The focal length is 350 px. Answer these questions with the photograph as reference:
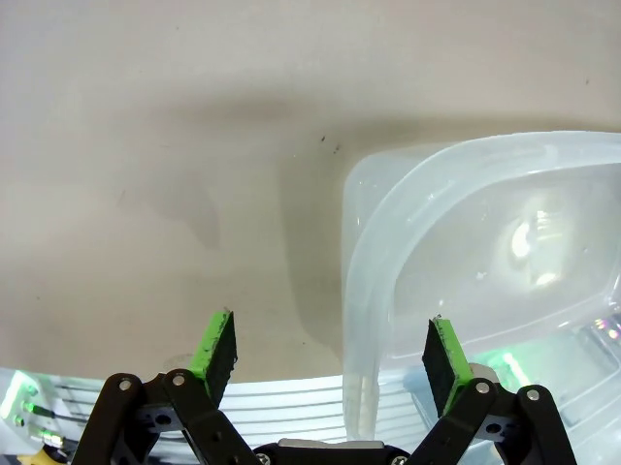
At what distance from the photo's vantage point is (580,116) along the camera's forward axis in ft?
0.569

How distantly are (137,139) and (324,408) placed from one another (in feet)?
1.410

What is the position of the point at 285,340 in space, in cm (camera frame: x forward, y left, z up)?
(21.0, 1.5, -6.3)

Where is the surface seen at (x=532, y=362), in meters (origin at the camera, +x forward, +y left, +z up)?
(0.344, -0.265, -0.150)

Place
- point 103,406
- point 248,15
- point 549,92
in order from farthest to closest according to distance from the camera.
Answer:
point 549,92, point 248,15, point 103,406

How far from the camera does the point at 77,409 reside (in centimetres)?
39.1

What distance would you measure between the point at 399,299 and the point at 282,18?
0.547 feet

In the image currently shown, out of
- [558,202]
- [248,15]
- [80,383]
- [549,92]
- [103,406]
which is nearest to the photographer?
[103,406]

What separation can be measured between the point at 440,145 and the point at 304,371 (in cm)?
16.3

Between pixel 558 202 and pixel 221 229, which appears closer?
pixel 221 229

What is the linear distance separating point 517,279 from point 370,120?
15.5 cm

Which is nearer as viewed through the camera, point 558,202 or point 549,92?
point 549,92

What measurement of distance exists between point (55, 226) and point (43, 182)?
26 millimetres

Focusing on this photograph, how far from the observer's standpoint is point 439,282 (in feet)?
0.679

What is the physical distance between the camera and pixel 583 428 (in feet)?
0.880

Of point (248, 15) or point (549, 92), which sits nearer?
point (248, 15)

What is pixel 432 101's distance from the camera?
0.530 feet

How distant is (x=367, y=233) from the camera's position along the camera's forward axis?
0.606ft

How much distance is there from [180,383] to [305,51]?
143 mm

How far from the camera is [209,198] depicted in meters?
0.168

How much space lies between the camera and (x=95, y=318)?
0.187 m

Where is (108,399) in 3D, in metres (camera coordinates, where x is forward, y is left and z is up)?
(0.082, 0.058, -0.047)

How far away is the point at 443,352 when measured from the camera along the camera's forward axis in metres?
0.113
